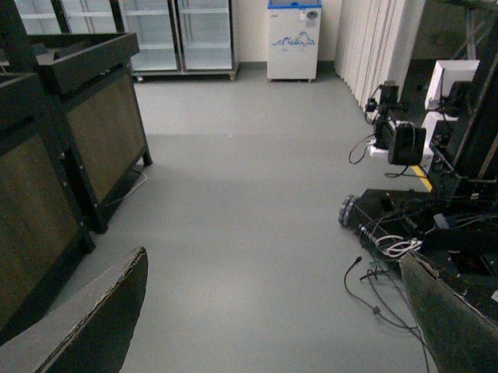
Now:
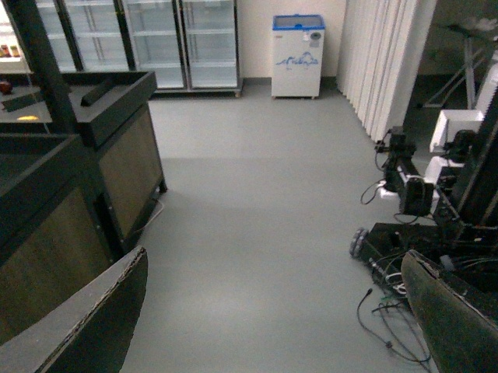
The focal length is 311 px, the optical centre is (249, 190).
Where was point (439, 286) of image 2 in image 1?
on the gripper
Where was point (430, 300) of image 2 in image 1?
on the gripper
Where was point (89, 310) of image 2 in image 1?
on the gripper
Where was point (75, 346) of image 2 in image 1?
on the gripper
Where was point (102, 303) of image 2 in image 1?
on the gripper
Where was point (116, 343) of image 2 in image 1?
on the gripper
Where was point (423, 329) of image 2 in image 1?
on the gripper
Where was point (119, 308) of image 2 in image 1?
on the gripper
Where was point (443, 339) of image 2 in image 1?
on the gripper
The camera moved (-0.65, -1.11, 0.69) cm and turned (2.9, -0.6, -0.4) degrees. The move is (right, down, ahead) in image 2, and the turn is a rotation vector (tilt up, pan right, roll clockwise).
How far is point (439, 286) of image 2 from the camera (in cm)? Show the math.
Same point in image 1: it moves with the camera, so can't triangulate
Estimated depth ~ 8.2 cm
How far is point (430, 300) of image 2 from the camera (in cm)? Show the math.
Same point in image 1: it moves with the camera, so can't triangulate
Estimated depth ~ 8.6 cm
